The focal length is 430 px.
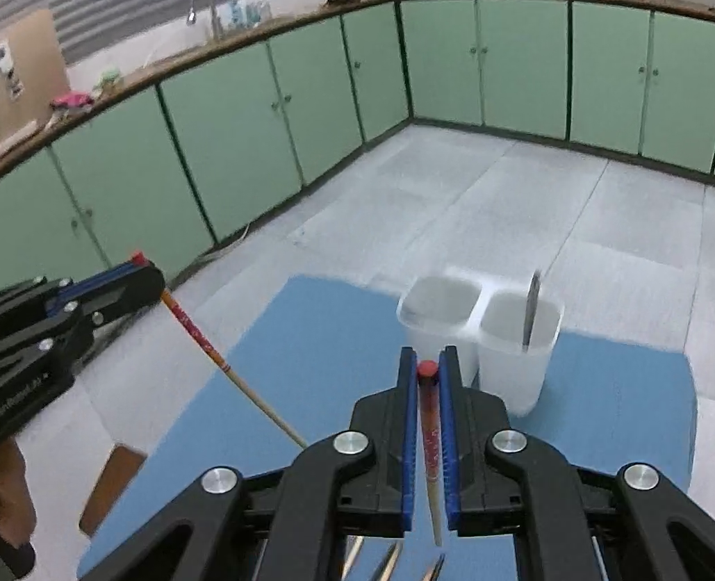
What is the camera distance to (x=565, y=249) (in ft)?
4.42

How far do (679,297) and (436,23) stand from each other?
1.75 meters

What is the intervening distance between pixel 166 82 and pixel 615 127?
1.91 metres

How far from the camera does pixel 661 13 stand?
1109 millimetres

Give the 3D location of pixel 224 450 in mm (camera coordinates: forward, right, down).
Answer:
(479, -167, 195)

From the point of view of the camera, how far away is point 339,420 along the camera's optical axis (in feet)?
1.58

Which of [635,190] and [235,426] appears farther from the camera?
[635,190]

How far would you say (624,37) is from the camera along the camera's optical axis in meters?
1.29

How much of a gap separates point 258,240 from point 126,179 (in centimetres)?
63.1

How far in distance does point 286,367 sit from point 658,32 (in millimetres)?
1826

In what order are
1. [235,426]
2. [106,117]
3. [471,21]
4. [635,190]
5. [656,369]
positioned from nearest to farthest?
[656,369] → [235,426] → [106,117] → [635,190] → [471,21]

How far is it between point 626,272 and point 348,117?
4.818 feet

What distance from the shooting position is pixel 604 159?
1722 mm

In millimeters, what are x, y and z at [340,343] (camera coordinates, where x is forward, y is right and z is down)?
(569, -23, 71)

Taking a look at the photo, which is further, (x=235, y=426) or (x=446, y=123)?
(x=446, y=123)

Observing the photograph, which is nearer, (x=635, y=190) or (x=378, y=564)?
(x=378, y=564)

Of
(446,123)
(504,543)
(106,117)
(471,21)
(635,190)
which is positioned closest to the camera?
(504,543)

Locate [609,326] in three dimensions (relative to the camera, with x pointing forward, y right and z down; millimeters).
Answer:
(1070, 715, 119)

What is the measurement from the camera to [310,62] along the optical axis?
1.70 m

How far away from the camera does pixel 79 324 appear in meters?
0.16

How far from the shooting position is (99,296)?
175 millimetres

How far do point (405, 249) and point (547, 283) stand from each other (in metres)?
0.52

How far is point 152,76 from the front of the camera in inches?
48.40
